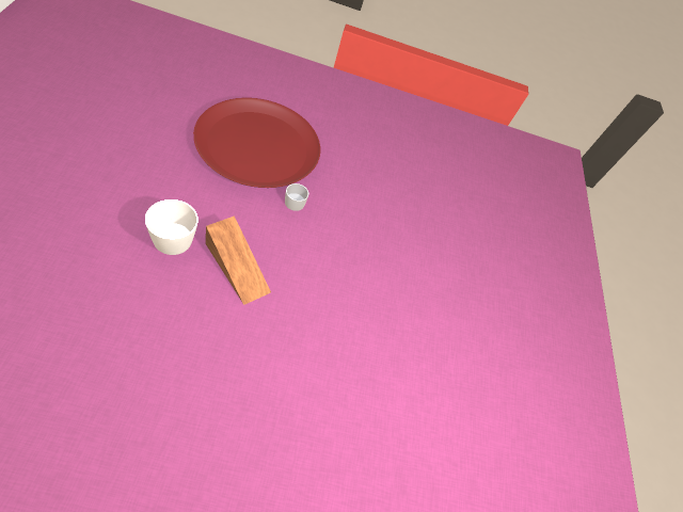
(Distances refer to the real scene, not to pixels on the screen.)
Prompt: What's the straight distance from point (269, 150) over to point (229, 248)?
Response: 25.0 centimeters

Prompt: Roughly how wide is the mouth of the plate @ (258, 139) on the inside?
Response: 22.4 centimeters

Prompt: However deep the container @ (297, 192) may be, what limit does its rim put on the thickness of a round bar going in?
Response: 3.6 centimeters

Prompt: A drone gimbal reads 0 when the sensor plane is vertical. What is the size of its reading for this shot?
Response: 52°

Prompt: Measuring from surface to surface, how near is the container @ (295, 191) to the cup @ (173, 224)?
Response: 16.0 centimeters

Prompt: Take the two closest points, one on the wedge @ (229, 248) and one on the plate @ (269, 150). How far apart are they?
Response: 9.1 centimeters

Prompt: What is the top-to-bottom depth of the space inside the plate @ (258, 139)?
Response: 1.4 centimeters

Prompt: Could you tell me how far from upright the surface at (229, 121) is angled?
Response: 89°

